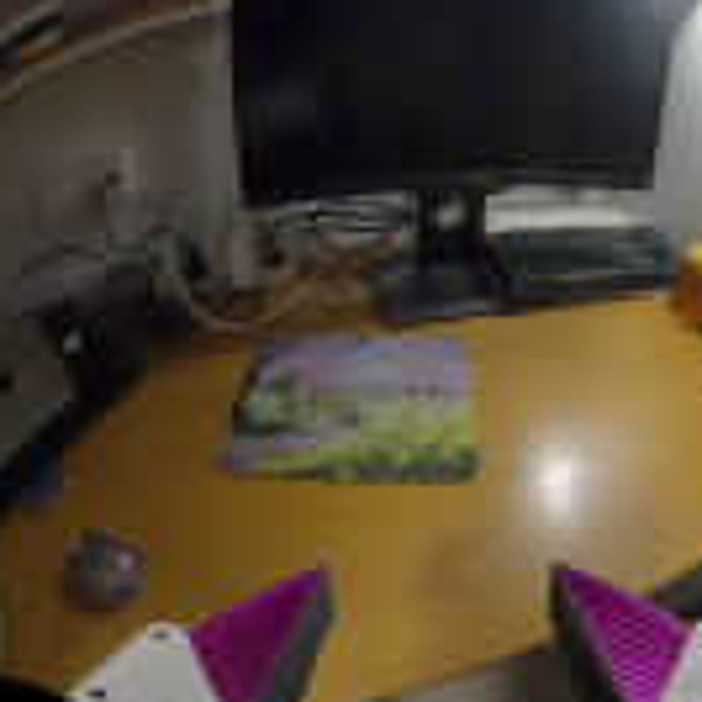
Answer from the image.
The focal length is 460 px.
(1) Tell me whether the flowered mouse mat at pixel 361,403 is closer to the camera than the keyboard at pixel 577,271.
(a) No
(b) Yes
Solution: (b)
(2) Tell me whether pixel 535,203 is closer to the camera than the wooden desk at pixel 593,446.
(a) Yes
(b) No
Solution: (b)
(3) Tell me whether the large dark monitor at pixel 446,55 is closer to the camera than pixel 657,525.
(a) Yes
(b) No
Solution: (b)
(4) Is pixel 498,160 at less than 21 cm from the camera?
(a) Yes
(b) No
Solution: (b)
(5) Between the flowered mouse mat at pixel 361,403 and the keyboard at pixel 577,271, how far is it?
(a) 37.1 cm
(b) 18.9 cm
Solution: (a)
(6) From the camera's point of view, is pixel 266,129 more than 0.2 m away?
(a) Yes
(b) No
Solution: (a)
